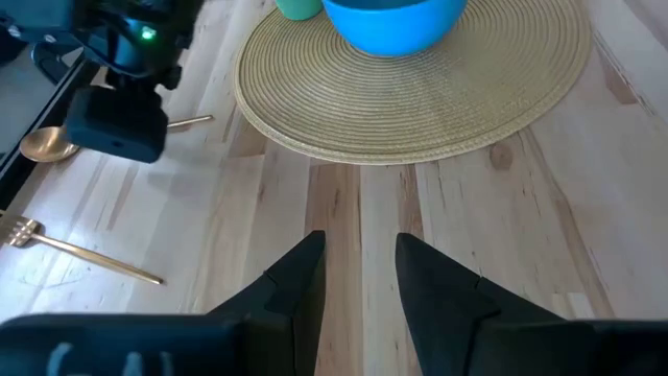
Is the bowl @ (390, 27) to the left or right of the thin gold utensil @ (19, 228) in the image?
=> Right.
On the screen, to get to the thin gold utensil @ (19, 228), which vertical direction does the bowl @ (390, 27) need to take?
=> Down.
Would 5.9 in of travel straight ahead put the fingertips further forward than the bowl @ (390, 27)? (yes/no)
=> No.
